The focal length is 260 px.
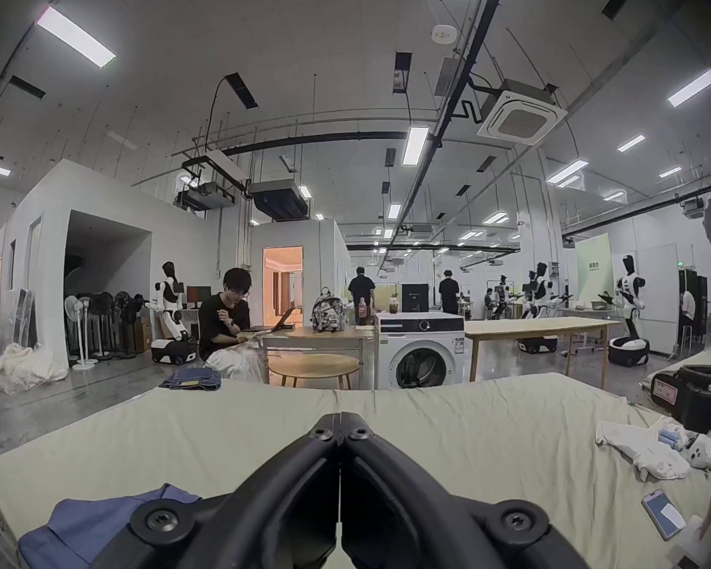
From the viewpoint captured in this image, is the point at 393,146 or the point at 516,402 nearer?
the point at 516,402

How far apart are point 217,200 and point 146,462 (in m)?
6.382

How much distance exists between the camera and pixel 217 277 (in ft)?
19.870

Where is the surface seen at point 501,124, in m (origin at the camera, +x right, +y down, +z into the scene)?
(2.047, -2.233, 2.754)

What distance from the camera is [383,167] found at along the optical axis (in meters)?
8.120

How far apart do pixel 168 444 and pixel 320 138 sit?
4.767m

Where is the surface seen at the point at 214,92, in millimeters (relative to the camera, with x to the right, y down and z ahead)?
(-2779, -4060, 3809)

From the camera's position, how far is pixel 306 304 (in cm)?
669.7

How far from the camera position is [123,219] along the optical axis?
3235 mm

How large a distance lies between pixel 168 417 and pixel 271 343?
110.1 centimetres

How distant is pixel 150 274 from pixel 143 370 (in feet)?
7.162

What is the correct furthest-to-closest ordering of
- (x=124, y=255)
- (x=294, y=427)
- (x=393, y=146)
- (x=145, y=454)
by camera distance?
(x=393, y=146) > (x=124, y=255) > (x=294, y=427) > (x=145, y=454)

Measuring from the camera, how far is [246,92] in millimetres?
4188

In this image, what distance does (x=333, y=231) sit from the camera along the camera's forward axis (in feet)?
22.457

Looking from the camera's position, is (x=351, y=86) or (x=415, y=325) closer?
(x=415, y=325)

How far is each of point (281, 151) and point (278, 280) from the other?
383.1cm

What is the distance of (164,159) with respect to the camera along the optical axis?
5429mm

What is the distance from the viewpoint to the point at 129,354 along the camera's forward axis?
319.8 centimetres

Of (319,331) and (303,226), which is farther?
(303,226)

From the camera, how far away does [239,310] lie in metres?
1.916

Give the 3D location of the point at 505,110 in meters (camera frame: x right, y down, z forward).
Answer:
(1.965, -2.258, 2.479)

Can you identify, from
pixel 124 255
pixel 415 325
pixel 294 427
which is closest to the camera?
pixel 294 427

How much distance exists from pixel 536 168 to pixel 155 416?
8.808m
